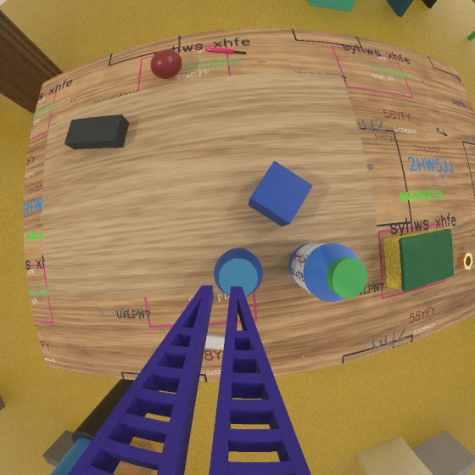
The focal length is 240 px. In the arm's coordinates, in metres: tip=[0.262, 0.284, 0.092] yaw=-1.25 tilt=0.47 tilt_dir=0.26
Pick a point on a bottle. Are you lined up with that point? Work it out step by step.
Bottle: at (238, 271)
Where the gripper would land: (229, 269)
Error right in the image: about 0.007 m
Error up in the image: about -0.001 m
Image right, in the arm's axes = (cos(yaw), sin(yaw)) = (cos(-1.25), sin(-1.25)) = (0.315, -0.949)
Image up, in the arm's axes = (-sin(yaw), cos(yaw)) = (0.949, 0.315)
Move = error right * image right + error up * image up = 0.007 * (0.315, -0.949) + (-0.001) * (0.949, 0.315) = (0.001, -0.007) m
Target = tip + move = (0.262, 0.284) + (0.001, -0.007) = (0.263, 0.277) m
Length of the move = sqrt(0.001^2 + (-0.007)^2) = 0.007 m
Lined up (within 0.02 m)? 0.007 < 0.02, so yes
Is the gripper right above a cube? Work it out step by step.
Cube: at (279, 194)
Where the gripper would land: (229, 269)
Error right in the image: about 0.045 m
Error up in the image: about 0.067 m
Image right, in the arm's axes = (cos(yaw), sin(yaw)) = (cos(-1.25), sin(-1.25)) = (0.315, -0.949)
Image up, in the arm's axes = (-sin(yaw), cos(yaw)) = (0.949, 0.315)
Move = error right * image right + error up * image up = 0.045 * (0.315, -0.949) + 0.067 * (0.949, 0.315) = (0.078, -0.022) m
Target = tip + move = (0.262, 0.284) + (0.078, -0.022) = (0.340, 0.262) m
Length of the move = sqrt(0.078^2 + (-0.022)^2) = 0.081 m
Lined up (within 0.02 m)? 0.081 >= 0.02, so no
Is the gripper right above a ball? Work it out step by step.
Ball: at (166, 64)
Where the gripper would land: (229, 269)
Error right in the image: about -0.089 m
Error up in the image: about 0.240 m
Image right, in the arm's axes = (cos(yaw), sin(yaw)) = (cos(-1.25), sin(-1.25)) = (0.315, -0.949)
Image up, in the arm's axes = (-sin(yaw), cos(yaw)) = (0.949, 0.315)
Move = error right * image right + error up * image up = -0.089 * (0.315, -0.949) + 0.240 * (0.949, 0.315) = (0.200, 0.160) m
Target = tip + move = (0.262, 0.284) + (0.200, 0.160) = (0.462, 0.444) m
Length of the move = sqrt(0.200^2 + 0.160^2) = 0.256 m
Lined up (within 0.02 m)? 0.256 >= 0.02, so no
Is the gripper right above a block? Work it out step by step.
Block: at (97, 132)
Where the gripper would land: (229, 269)
Error right in the image: about -0.173 m
Error up in the image: about 0.154 m
Image right, in the arm's axes = (cos(yaw), sin(yaw)) = (cos(-1.25), sin(-1.25)) = (0.315, -0.949)
Image up, in the arm's axes = (-sin(yaw), cos(yaw)) = (0.949, 0.315)
Move = error right * image right + error up * image up = -0.173 * (0.315, -0.949) + 0.154 * (0.949, 0.315) = (0.092, 0.213) m
Target = tip + move = (0.262, 0.284) + (0.092, 0.213) = (0.354, 0.497) m
Length of the move = sqrt(0.092^2 + 0.213^2) = 0.232 m
Lined up (within 0.02 m)? 0.232 >= 0.02, so no
